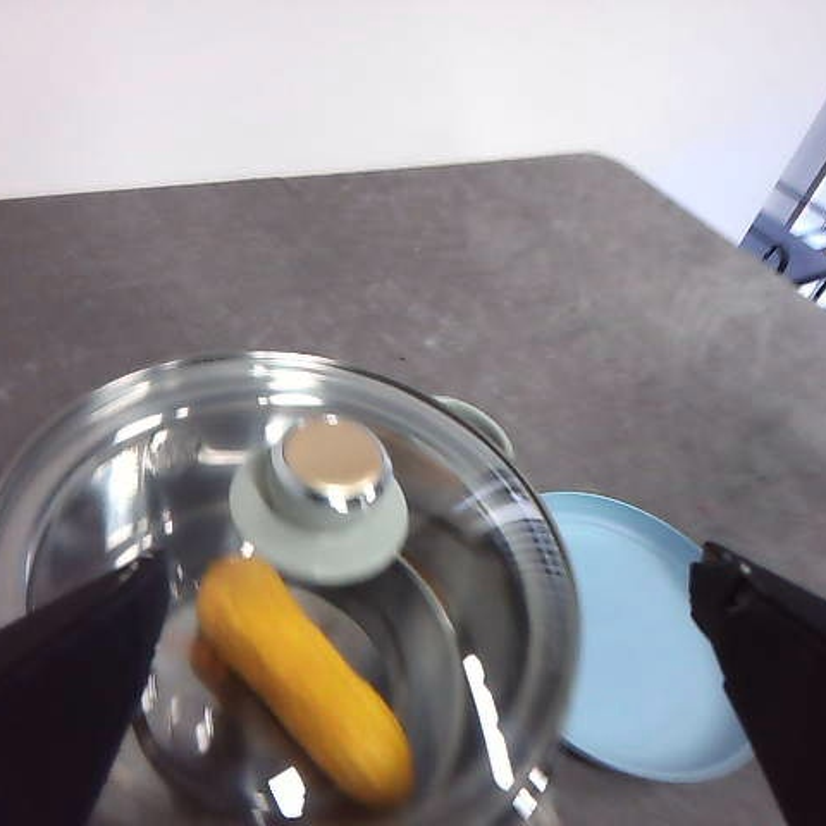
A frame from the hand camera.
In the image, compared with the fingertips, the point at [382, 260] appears higher.
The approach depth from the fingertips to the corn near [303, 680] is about 0.158 m.
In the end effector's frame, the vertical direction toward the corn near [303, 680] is down.
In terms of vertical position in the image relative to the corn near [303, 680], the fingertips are further up.
